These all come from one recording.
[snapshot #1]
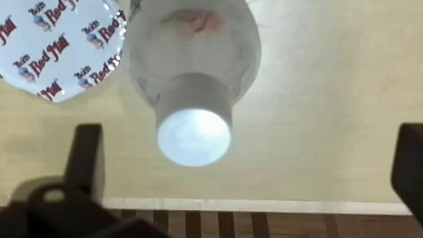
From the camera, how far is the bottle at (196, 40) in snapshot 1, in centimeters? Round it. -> 23
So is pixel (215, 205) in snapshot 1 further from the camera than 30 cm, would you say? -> yes
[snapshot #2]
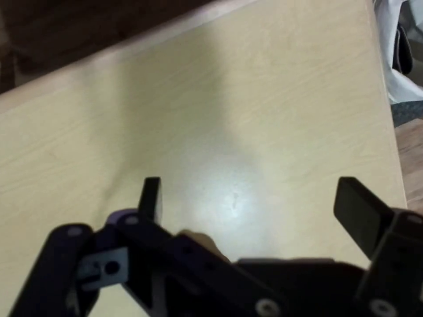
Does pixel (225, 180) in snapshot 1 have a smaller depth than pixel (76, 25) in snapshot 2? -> yes
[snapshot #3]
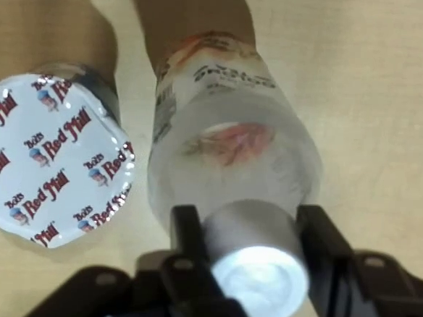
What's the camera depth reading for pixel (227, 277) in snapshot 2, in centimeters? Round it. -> 8
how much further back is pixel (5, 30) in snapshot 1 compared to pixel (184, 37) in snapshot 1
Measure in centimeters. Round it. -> 8
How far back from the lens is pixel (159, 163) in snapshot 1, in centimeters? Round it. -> 49
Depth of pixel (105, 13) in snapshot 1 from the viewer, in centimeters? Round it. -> 31
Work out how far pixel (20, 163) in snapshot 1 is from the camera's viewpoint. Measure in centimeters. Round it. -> 48
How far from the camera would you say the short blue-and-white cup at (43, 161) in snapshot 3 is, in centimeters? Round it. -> 28
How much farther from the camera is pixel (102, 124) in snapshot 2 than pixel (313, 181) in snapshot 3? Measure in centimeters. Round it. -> 36
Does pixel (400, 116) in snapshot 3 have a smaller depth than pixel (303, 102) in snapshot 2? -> yes
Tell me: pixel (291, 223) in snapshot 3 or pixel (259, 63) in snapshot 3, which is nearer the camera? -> pixel (291, 223) in snapshot 3
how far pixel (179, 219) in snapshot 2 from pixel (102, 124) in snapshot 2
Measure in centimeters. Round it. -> 24
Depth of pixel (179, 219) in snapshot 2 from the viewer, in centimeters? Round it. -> 64
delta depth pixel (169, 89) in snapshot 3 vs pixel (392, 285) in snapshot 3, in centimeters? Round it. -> 13
